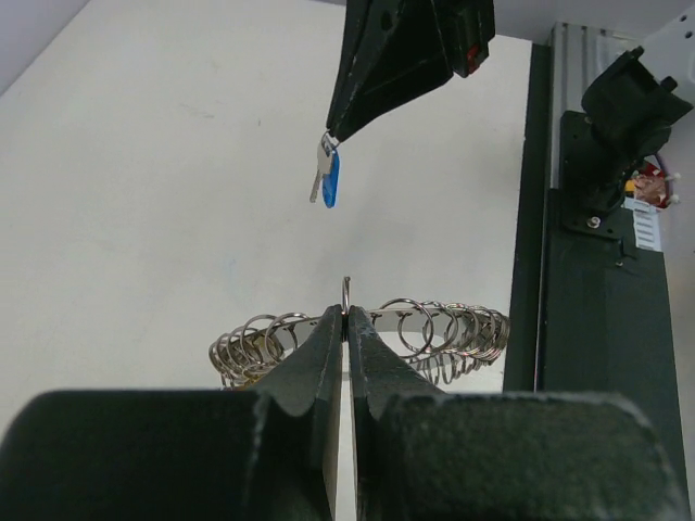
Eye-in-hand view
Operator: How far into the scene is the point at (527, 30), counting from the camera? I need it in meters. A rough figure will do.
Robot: 0.70 meters.
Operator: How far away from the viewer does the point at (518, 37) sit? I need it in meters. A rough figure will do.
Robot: That's 0.71 meters.
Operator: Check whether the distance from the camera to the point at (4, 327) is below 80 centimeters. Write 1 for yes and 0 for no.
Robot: 1
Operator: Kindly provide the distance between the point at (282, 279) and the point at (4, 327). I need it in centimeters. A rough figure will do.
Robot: Close to 28 centimeters.
